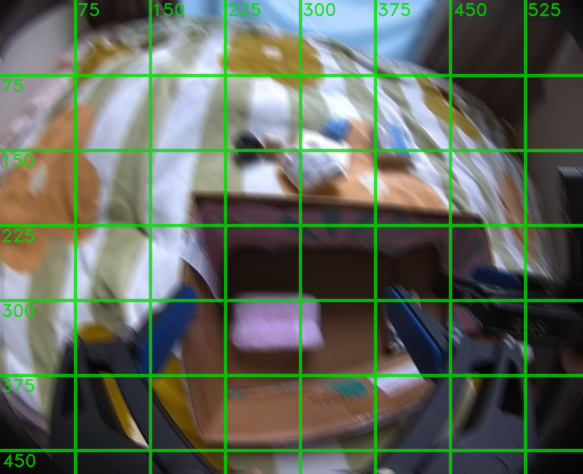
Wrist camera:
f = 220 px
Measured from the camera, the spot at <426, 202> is 31.9 centimetres away.
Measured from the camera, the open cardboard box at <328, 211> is 17.4 centimetres away.
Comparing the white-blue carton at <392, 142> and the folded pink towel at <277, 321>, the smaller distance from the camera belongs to the folded pink towel.
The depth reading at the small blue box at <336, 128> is 32.3 centimetres.
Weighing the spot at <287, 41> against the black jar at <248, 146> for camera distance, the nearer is the black jar at <248, 146>.
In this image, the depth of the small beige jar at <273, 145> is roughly 31.1 centimetres.
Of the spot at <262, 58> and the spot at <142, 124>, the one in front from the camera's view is the spot at <142, 124>.
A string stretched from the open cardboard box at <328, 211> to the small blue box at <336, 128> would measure 20.9 centimetres.
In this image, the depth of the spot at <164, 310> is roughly 8.1 centimetres.
